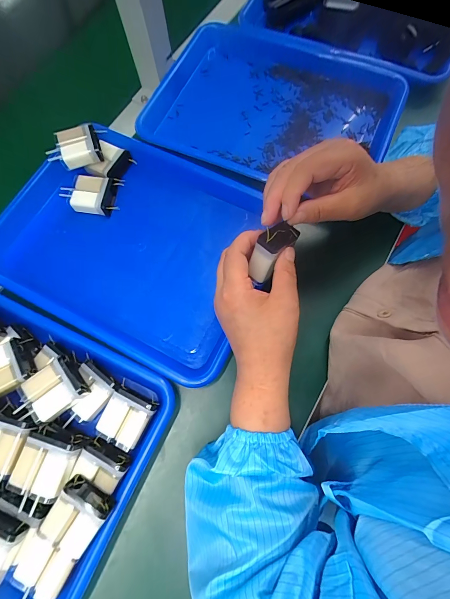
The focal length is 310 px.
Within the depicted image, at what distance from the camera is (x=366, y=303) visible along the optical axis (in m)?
0.327

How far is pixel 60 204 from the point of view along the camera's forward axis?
0.408 meters

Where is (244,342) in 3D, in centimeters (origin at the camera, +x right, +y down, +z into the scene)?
(1.7, 3.7, 26.4)

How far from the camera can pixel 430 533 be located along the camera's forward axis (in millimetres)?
152

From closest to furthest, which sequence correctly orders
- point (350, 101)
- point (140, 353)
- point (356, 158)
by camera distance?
point (356, 158) → point (140, 353) → point (350, 101)

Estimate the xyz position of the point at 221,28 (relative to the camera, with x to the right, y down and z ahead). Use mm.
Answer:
(-6, -424, 481)

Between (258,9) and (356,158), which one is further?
(258,9)

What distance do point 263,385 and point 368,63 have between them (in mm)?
489

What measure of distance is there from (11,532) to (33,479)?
0.046 metres

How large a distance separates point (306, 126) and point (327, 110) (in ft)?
0.151

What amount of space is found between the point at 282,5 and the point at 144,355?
2.008 feet

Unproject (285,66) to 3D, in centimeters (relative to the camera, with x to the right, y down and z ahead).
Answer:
(9.4, -36.2, 47.6)

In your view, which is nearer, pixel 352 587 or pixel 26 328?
pixel 352 587

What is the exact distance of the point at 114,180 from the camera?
40.9cm

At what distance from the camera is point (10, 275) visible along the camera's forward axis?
1.205 feet

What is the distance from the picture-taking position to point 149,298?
38.8cm

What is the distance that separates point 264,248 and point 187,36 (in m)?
0.443

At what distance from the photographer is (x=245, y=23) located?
1.590 ft

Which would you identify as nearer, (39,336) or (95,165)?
(39,336)

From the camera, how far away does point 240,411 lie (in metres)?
0.274

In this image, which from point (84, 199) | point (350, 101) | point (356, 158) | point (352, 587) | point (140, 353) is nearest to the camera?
point (352, 587)

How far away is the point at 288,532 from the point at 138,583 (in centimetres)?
17.0

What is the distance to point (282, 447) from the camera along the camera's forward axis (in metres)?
0.262
